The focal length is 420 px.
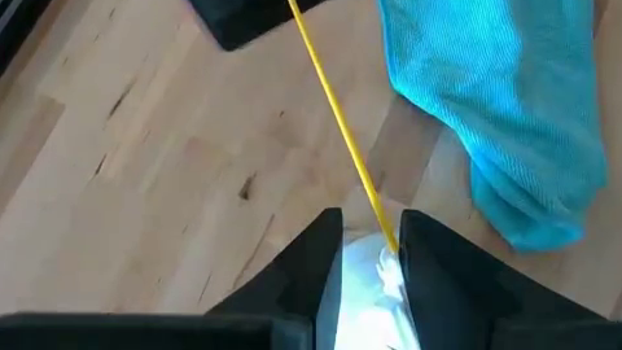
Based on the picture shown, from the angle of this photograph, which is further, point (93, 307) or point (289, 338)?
point (93, 307)

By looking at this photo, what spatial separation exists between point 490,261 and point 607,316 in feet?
0.870

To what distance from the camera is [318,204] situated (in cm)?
27.5

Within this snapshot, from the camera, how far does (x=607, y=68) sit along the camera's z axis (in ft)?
0.915

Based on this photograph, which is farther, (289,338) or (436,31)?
(436,31)

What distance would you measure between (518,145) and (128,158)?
24.9 cm

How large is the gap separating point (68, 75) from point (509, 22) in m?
0.293

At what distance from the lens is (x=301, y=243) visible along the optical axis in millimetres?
85

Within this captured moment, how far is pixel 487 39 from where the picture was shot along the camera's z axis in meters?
0.268

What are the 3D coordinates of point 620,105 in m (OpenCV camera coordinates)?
(0.214, -0.048, 0.277)

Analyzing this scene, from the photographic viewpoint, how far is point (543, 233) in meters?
0.258

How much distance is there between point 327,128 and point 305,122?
0.015 meters

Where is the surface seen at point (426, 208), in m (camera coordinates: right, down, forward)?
(0.076, 0.022, 0.274)

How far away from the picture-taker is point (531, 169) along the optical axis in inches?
9.82

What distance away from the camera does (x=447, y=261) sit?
0.075 m

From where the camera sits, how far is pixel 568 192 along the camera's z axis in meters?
0.249

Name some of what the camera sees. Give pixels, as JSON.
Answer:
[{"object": "thin yellow straw", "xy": [333, 100]}]
